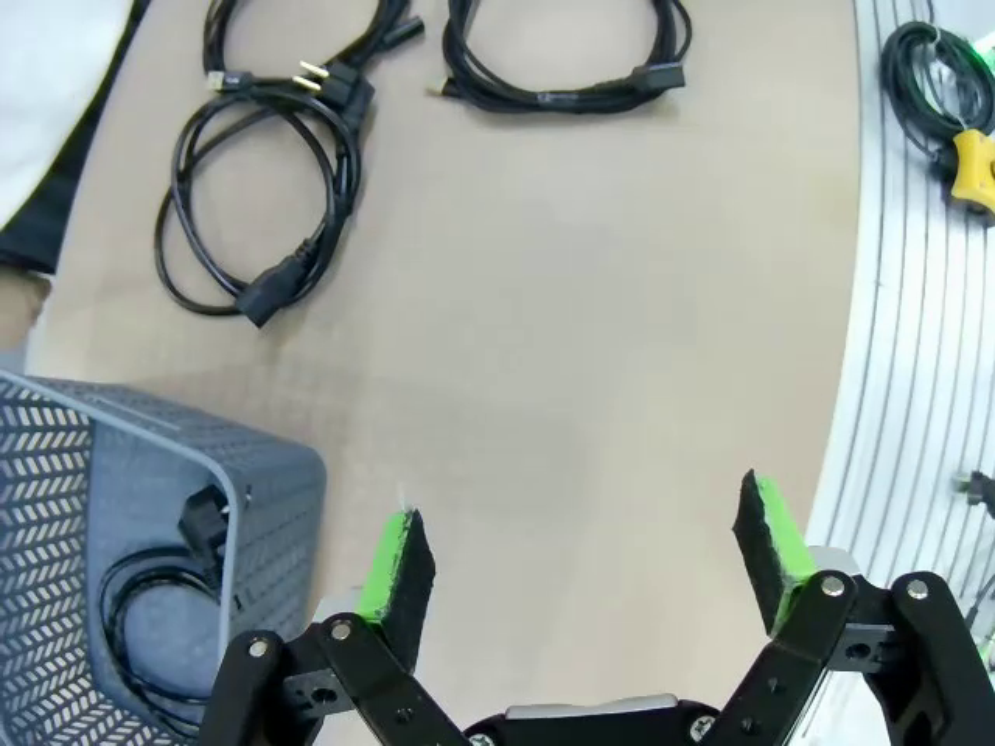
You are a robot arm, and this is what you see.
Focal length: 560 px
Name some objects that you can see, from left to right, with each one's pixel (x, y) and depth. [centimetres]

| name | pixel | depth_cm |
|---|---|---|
| gray plastic basket | [92, 474] | 35.5 |
| coiled black power cable | [140, 572] | 34.6 |
| coiled black power cable | [328, 106] | 31.2 |
| coiled black power cable | [470, 81] | 32.1 |

